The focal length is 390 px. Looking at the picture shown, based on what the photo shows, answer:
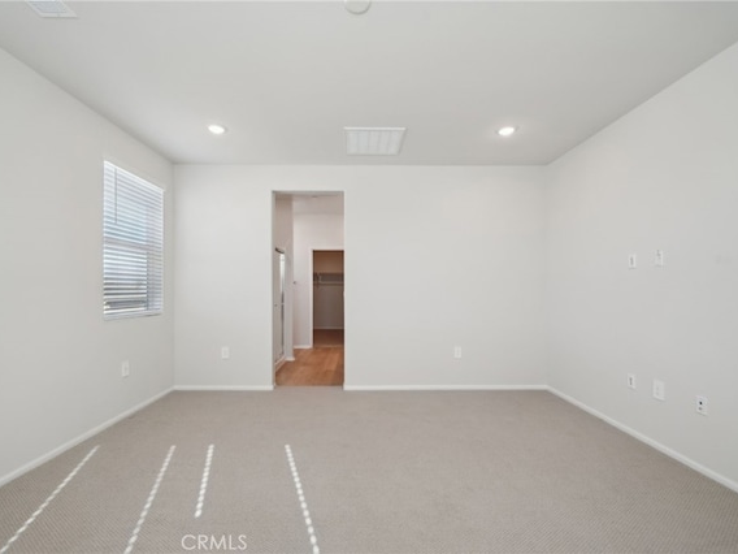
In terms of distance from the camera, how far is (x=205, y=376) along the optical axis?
417 centimetres

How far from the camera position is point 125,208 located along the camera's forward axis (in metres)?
3.33

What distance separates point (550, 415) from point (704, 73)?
105 inches

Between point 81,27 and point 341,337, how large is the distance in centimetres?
728

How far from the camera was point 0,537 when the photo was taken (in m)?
1.69

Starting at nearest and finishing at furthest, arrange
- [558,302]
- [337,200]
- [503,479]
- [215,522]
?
[215,522] < [503,479] < [558,302] < [337,200]

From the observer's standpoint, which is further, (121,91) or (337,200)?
(337,200)

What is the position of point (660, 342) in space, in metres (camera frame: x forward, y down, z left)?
(2.66, 0.45, -2.01)

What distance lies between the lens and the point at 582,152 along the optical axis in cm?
358

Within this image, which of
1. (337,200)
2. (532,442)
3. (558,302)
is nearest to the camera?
(532,442)

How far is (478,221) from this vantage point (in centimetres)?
430

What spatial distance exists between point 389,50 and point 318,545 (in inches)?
98.5

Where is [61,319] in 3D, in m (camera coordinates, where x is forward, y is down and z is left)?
(2.58, 0.28, 2.06)

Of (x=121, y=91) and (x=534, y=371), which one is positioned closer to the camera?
(x=121, y=91)

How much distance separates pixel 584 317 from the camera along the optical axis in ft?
11.7

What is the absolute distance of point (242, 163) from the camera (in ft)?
13.6

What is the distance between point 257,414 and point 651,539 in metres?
2.78

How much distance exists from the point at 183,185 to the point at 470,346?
3591 millimetres

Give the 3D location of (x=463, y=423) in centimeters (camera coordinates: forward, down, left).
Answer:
(317, 120, -77)

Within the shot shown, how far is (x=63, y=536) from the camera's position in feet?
5.61

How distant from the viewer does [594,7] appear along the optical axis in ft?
6.06

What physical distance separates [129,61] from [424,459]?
3.01 m
